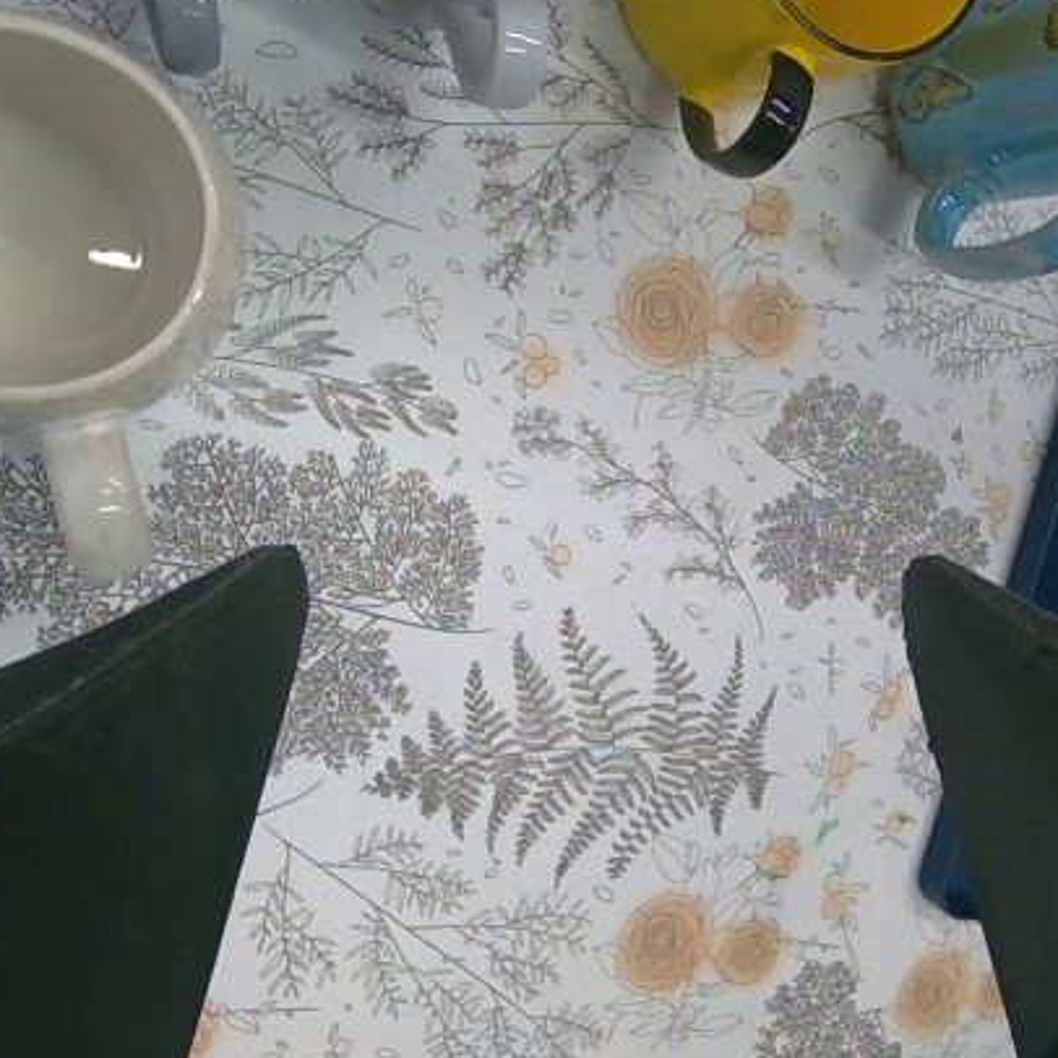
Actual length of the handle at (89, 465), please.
1.4 in
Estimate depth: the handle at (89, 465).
8.7 in
